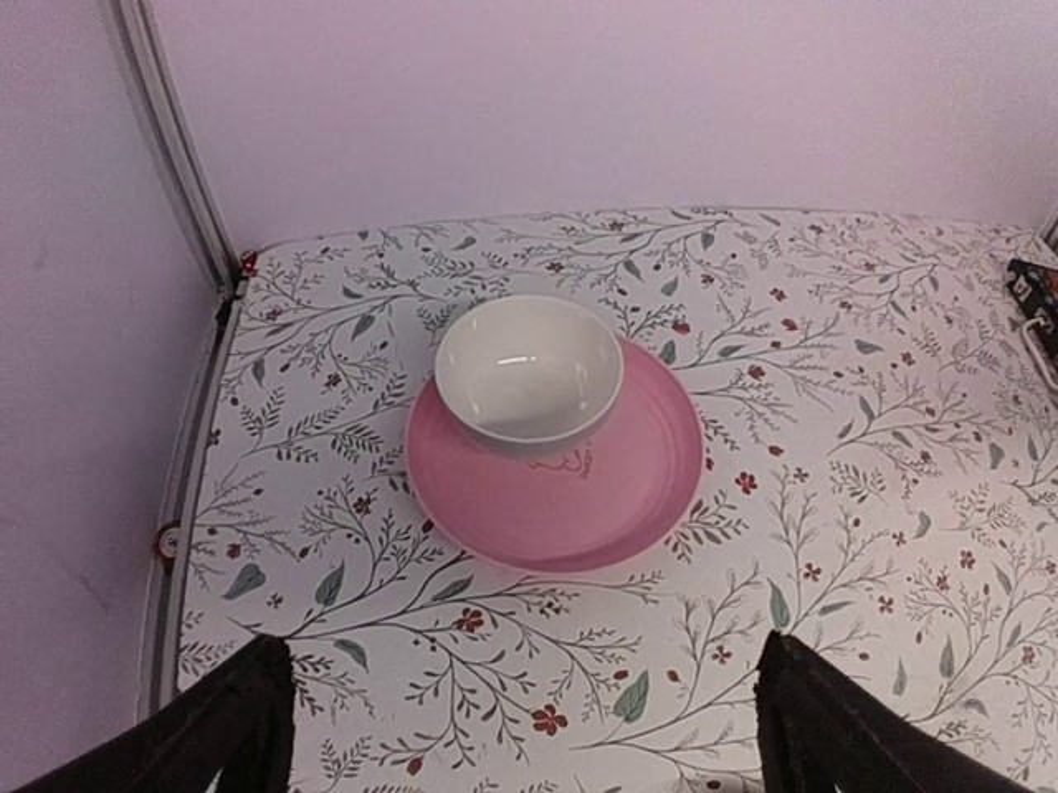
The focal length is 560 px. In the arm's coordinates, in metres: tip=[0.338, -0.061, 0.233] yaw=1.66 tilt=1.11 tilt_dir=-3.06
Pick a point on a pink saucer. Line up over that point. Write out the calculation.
Pink saucer: at (589, 508)
Going straight down, the gripper lands at: (520, 737)
Gap right in the image ≈ 0.044 m
Gap up in the image ≈ 0.144 m
Image right, in the arm's axes = (cos(yaw), sin(yaw)) = (cos(1.66), sin(1.66)) = (-0.089, 0.996)
Image up, in the arm's axes = (-sin(yaw), cos(yaw)) = (-0.996, -0.089)
Move = gap right × image right + gap up × image up = 0.044 × (-0.089, 0.996) + 0.144 × (-0.996, -0.089) = (-0.147, 0.031) m
Target = tip + move = (0.338, -0.061) + (-0.147, 0.031) = (0.191, -0.030) m
Distance to move = √((-0.147)² + 0.031²) = 0.150 m
Lined up before moving (within 0.02 m)? 0.150 ≥ 0.02, so no
